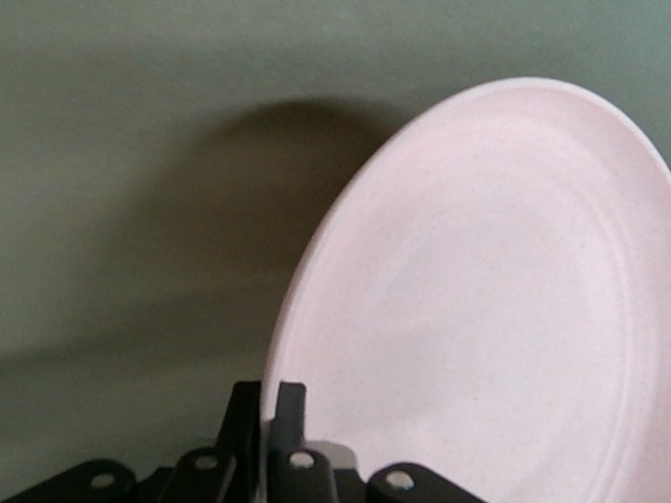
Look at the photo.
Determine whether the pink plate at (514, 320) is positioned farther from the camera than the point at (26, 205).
Yes.

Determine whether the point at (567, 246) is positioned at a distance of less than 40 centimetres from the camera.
Yes.

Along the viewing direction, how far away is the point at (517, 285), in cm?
22.2 centimetres.

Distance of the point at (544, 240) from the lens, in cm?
22.0 centimetres.

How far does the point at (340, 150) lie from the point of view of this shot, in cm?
22.3 centimetres.

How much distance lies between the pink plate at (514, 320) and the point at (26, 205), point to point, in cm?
17.3 centimetres.

